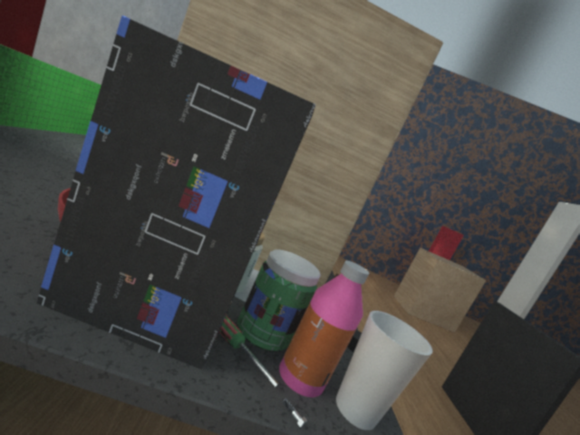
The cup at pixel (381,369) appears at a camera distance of 30.9 cm.
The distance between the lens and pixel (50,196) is 54.2 cm.
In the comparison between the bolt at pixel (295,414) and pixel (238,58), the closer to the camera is the bolt at pixel (295,414).
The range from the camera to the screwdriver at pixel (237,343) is 35.7 cm.
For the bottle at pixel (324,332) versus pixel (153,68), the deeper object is the bottle at pixel (324,332).
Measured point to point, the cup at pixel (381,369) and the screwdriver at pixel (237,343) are 16.7 cm apart.
